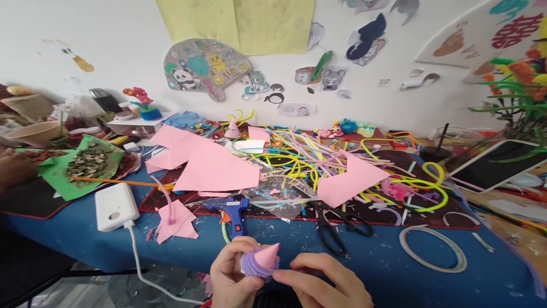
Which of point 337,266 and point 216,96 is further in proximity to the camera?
point 216,96

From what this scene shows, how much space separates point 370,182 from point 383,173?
0.124ft

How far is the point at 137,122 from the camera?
0.641m

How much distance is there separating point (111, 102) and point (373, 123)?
107.3 cm

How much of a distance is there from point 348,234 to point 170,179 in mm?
462

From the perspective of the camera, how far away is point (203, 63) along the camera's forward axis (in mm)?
538

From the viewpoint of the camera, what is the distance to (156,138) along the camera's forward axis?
557 millimetres

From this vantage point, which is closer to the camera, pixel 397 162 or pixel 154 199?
pixel 154 199

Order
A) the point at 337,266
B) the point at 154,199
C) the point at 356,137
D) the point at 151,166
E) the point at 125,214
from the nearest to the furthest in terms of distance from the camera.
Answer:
the point at 337,266 → the point at 125,214 → the point at 154,199 → the point at 151,166 → the point at 356,137

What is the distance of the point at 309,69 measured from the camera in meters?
0.528

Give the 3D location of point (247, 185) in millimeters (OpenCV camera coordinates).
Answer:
(-66, 101, 384)

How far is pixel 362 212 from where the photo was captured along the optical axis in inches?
13.30

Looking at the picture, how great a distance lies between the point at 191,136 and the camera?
55.7cm

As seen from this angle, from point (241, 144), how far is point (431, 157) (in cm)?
60.4

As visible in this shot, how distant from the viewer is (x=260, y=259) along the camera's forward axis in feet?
0.501

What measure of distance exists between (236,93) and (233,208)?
1.755 feet

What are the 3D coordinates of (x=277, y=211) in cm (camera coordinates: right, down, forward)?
(0.6, 16.3, 33.3)

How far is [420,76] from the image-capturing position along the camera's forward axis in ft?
1.748

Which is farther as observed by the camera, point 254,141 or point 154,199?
point 254,141

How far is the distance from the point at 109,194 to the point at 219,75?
56.3 cm

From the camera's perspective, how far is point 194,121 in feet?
2.117

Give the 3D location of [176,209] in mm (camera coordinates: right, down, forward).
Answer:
(-214, 161, 325)

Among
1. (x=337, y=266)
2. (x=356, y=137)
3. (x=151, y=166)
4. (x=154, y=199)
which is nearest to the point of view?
(x=337, y=266)
